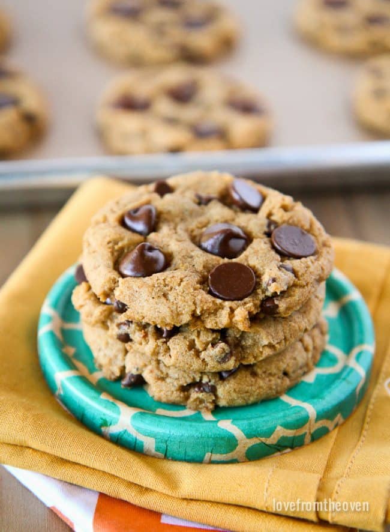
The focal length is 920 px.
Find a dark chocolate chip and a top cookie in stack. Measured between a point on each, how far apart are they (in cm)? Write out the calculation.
Dark chocolate chip: at (143, 261), depth ≈ 25.7 cm
Top cookie in stack: at (204, 289), depth ≈ 25.4 cm
Gap in the image plane ≈ 1.9 cm
Depth gap = 25.7 − 25.4 = 0.3 cm
Straight-line distance = √(gap in the image plane² + depth gap²) = √(1.9² + 0.3²) = 1.9 cm
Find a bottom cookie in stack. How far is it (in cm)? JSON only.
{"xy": [188, 372], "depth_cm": 25.7}
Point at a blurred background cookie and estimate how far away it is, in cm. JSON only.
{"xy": [180, 112], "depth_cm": 44.3}
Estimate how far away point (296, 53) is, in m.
0.518
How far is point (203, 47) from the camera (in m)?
0.503
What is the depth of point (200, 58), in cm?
50.8
